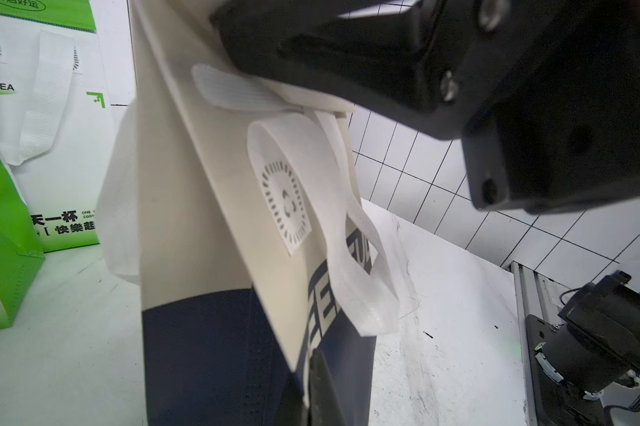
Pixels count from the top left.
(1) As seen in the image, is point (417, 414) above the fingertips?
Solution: no
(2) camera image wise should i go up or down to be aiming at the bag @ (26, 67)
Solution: up
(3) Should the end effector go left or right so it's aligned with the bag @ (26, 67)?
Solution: left
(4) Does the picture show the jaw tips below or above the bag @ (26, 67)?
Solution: below
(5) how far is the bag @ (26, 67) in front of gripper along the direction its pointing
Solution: 8.3 inches
